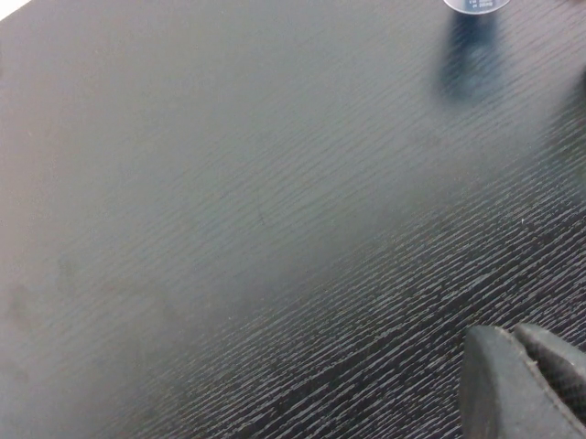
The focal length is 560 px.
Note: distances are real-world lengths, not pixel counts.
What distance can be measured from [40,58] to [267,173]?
242 millimetres

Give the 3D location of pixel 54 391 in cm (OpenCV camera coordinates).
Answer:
(-16.1, 11.2, 37.7)

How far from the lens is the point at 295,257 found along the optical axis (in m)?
0.36

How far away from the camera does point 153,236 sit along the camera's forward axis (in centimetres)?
39.4

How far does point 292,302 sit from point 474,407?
274 mm

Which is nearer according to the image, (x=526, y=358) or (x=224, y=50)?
(x=526, y=358)

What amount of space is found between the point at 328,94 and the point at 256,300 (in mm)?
153

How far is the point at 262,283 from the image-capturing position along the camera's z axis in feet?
1.19

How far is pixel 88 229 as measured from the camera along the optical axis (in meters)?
0.41

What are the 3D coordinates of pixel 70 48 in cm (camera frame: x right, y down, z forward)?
(-18.9, -14.8, 47.2)

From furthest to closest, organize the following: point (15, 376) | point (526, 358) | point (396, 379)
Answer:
1. point (15, 376)
2. point (396, 379)
3. point (526, 358)

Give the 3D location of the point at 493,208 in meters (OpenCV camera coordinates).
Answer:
(0.119, -0.010, 0.335)

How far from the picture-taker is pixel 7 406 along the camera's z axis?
15.04 inches

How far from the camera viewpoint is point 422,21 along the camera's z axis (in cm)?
39.1

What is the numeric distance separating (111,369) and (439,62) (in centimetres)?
30.0

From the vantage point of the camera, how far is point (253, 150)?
0.40 m

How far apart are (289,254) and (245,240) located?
33mm

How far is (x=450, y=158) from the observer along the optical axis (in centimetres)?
35.3

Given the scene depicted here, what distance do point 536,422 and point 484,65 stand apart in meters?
0.33

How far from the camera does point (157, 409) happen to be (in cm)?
35.4

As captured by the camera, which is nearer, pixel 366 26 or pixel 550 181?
pixel 550 181

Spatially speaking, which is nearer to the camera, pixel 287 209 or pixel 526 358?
pixel 526 358

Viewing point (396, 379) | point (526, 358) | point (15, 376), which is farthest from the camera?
point (15, 376)
